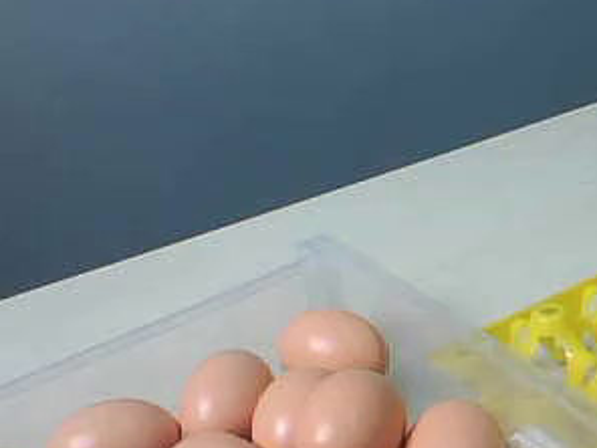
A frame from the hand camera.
Prompt: How far back from the lens is the surface at <462, 233>? Use a full sentence.
Response: In camera coordinates, the surface at <462, 233> has a depth of 630 millimetres.

Prompt: How far does the camera sit from the surface at <537, 21>? Use a full sentence.
Response: The camera is separated from the surface at <537, 21> by 918 millimetres.

Prompt: dist the surface at <132, 81> to the surface at <349, 63>? Use a full sentence.
Response: The surface at <132, 81> and the surface at <349, 63> are 188 millimetres apart.

Prompt: How far from the camera would you say the surface at <349, 63> is? Use a full sentence.
Response: The surface at <349, 63> has a depth from the camera of 875 millimetres.

Prompt: delta depth the surface at <132, 81> vs the surface at <325, 222>? Use a full sentence.
Response: Relative to the surface at <325, 222>, the surface at <132, 81> is further back by 135 millimetres.

Prompt: What's the distance to the surface at <303, 174> from the camera position? Use a full sentence.
Response: The surface at <303, 174> is at a depth of 901 millimetres.

Prompt: Depth of the surface at <414, 23> from the viewer? Use a full sentence.
Response: The photo places the surface at <414, 23> at a depth of 881 millimetres.

